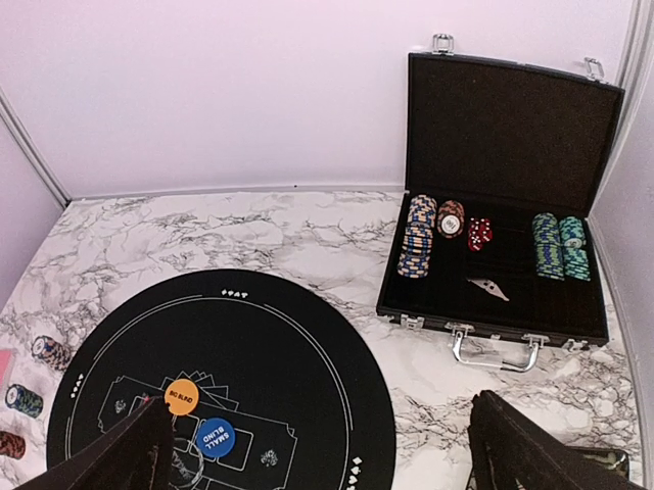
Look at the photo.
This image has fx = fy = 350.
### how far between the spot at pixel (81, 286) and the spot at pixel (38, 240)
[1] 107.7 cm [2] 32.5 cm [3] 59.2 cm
2

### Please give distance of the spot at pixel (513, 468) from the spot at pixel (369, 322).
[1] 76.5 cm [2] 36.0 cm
2

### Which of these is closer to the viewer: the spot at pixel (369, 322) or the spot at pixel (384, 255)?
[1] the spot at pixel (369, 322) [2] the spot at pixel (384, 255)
1

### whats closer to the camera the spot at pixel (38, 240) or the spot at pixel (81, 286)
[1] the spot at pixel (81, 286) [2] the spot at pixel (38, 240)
1

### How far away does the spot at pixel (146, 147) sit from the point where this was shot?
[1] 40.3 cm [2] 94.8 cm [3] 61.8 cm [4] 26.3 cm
3

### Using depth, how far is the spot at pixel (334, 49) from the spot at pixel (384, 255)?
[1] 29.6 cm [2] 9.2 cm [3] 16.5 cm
1

